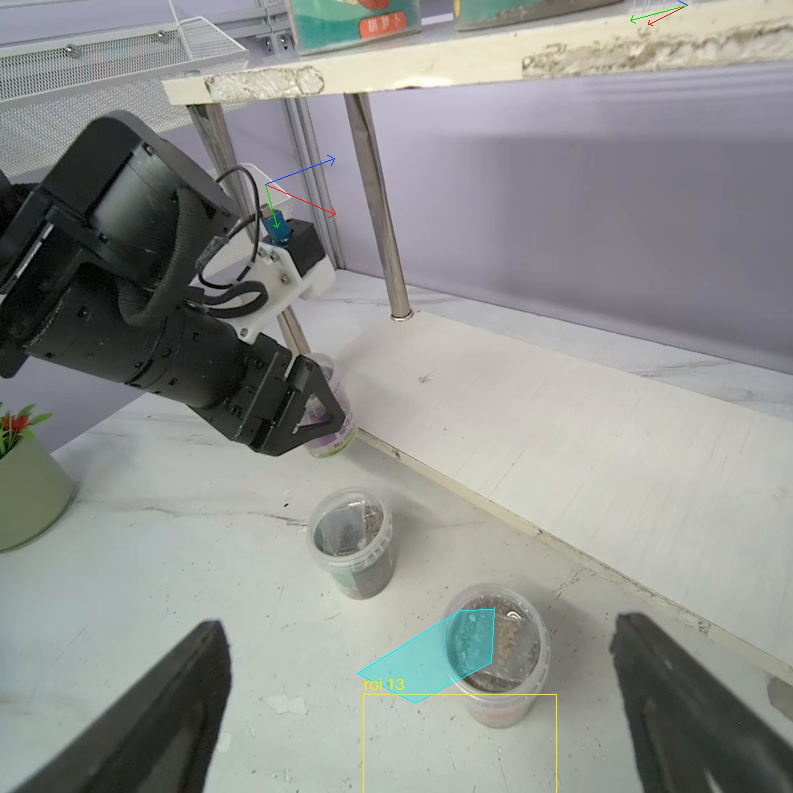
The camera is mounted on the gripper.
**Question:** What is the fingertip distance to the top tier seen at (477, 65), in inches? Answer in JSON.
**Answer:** {"result_in": 7.3}

